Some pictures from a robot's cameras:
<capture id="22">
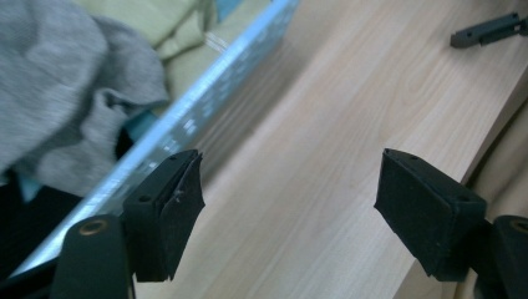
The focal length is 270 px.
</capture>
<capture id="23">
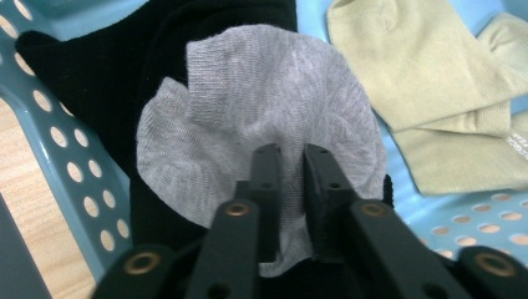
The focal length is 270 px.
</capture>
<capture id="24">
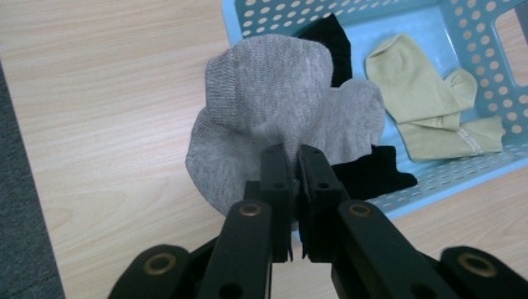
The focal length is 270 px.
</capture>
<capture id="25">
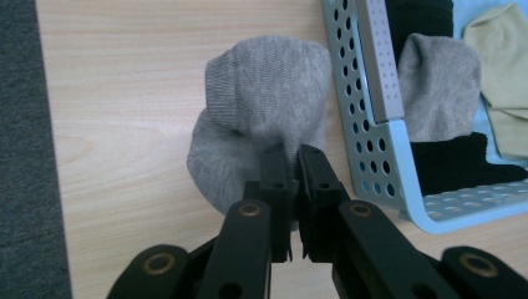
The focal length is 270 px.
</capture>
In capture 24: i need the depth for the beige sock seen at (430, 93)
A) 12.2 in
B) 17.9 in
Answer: A)
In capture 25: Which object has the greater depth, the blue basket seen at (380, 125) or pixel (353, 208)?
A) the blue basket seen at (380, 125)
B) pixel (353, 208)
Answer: A)
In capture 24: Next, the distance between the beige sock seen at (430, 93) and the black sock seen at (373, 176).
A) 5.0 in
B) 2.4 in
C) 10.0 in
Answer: A)
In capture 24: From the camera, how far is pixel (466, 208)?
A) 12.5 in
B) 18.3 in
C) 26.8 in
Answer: A)
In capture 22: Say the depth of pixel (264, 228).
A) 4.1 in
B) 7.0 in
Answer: B)
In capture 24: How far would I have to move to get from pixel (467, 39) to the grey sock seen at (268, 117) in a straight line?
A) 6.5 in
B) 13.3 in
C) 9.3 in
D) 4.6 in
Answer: B)
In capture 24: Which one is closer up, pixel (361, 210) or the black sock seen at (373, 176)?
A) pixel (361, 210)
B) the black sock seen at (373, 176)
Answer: A)
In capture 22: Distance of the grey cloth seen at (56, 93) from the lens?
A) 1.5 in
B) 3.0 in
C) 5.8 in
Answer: C)
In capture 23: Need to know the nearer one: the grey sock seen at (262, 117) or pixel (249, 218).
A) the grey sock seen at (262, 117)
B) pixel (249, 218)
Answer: B)
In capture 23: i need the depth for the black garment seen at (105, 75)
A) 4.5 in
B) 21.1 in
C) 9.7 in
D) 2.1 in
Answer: A)
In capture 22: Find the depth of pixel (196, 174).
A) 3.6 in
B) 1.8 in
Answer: A)
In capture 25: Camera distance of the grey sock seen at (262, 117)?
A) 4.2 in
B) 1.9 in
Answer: A)
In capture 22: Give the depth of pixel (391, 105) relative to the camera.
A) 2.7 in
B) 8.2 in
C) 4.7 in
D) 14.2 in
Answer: B)
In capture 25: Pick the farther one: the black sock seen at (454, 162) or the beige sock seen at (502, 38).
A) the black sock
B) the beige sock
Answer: B)
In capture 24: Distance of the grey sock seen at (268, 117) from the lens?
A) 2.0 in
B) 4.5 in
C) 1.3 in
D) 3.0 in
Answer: B)
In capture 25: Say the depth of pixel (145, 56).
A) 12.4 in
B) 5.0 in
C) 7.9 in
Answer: C)
